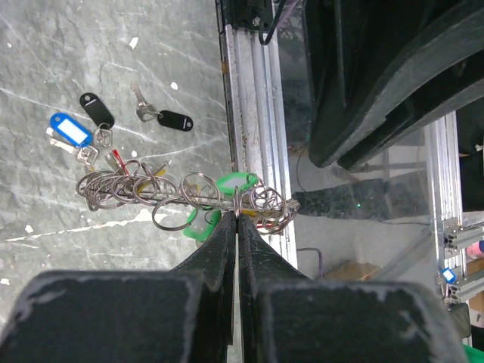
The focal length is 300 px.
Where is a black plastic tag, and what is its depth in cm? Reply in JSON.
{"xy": [97, 110], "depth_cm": 35.4}
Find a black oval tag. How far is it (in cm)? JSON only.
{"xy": [175, 119], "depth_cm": 39.5}
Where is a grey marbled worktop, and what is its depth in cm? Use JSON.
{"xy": [45, 45], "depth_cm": 33.4}
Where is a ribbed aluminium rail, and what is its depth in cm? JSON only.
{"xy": [253, 113], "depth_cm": 45.3}
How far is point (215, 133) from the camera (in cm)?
42.4
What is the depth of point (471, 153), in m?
0.912
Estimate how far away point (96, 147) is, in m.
0.355
